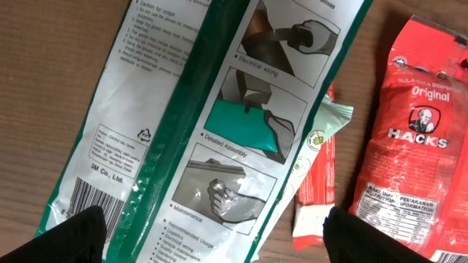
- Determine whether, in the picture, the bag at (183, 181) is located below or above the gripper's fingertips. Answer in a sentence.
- In the picture, the bag at (183, 181) is above the gripper's fingertips.
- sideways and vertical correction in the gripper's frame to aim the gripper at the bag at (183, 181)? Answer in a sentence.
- To center the bag at (183, 181) on the tool axis, the gripper moves 1.6cm to the left and 2.3cm down.
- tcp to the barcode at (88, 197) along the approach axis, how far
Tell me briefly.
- 5.6cm ahead.
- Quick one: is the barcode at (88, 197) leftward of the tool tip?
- yep
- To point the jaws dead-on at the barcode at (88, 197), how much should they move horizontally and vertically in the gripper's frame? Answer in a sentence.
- Move the gripper 7.5cm to the left and 3.8cm down.
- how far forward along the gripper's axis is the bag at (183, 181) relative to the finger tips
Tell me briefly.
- 5.3cm along the approach axis.
